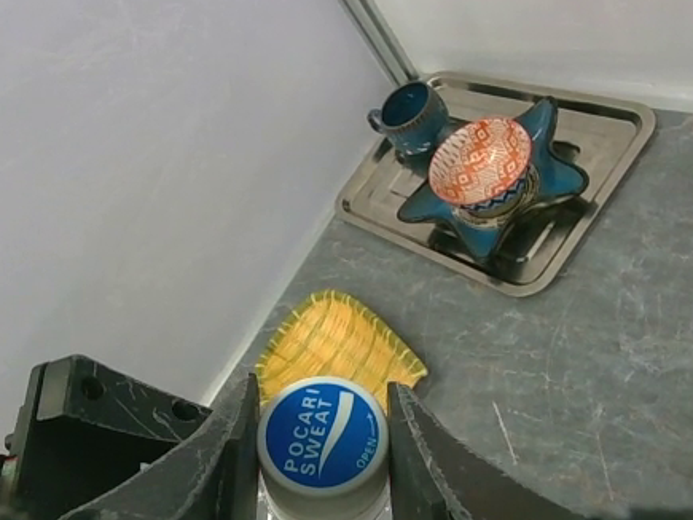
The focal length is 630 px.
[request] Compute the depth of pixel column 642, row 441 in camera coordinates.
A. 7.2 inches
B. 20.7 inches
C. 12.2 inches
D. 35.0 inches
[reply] B.
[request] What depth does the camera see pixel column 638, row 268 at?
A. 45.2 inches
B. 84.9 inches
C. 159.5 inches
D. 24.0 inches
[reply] D.
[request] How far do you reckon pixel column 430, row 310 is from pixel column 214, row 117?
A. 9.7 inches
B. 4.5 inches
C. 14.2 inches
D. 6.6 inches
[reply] C.
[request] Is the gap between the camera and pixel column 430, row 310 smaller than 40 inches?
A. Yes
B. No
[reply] A.
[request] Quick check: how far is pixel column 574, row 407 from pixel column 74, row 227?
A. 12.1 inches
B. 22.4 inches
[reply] B.
